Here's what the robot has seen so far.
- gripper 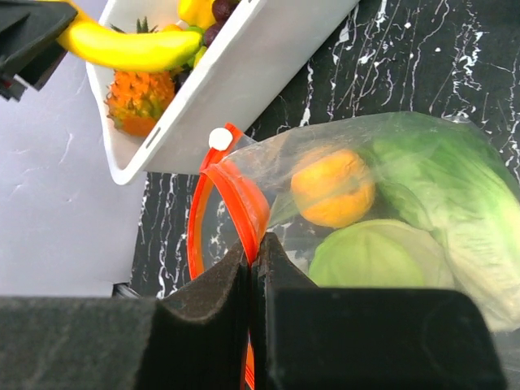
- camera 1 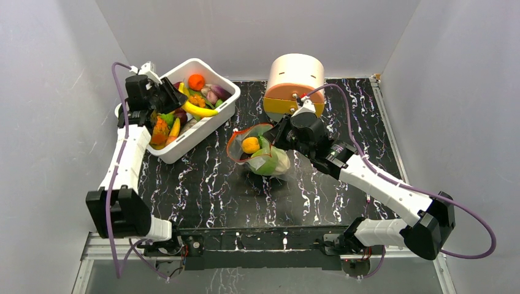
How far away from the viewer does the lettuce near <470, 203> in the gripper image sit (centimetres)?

Approximately 29.7 cm

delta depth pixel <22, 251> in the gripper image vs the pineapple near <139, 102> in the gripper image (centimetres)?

Approximately 14.1 cm

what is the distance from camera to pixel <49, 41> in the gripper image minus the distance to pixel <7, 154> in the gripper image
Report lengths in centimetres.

Approximately -28.4 cm

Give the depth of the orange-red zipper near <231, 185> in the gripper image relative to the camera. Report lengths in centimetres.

Approximately 14.5 cm

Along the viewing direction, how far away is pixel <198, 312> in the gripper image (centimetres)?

Approximately 7.1 cm

